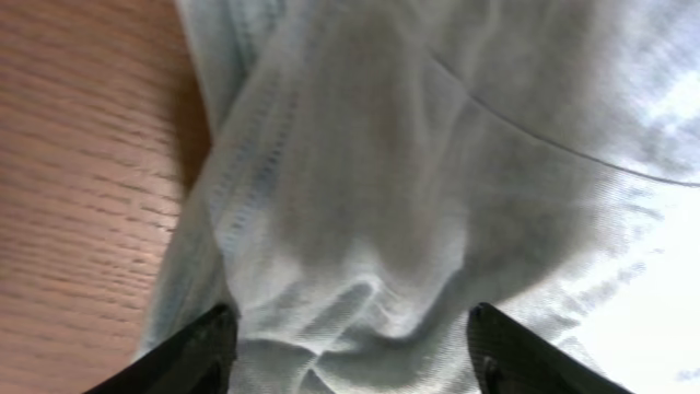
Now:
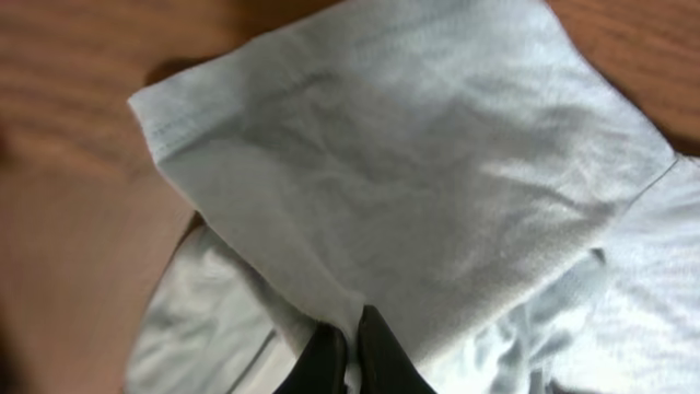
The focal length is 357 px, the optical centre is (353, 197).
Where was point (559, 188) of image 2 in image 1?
out of view
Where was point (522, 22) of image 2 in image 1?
out of view
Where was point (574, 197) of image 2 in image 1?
out of view
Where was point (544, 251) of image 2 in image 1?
out of view
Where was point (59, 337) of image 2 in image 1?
out of view
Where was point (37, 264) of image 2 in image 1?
out of view
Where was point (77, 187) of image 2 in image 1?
out of view
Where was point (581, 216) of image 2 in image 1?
out of view
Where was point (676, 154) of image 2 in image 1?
out of view
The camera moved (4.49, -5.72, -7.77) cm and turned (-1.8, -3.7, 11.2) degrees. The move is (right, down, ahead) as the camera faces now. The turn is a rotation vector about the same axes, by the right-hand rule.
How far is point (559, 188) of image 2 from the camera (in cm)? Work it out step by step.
Same point in image 1: out of view, so can't triangulate
Depth ~ 17.5 cm
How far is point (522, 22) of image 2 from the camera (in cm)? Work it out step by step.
Same point in image 1: out of view, so can't triangulate
Depth ~ 14.7 cm
